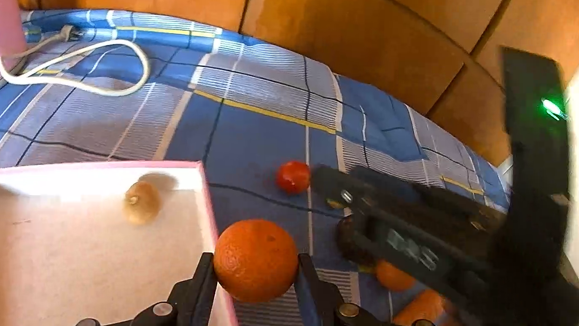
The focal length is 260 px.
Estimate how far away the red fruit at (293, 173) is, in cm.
21.3
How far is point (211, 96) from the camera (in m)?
0.261
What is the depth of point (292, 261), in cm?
10.8
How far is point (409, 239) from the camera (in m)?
0.081
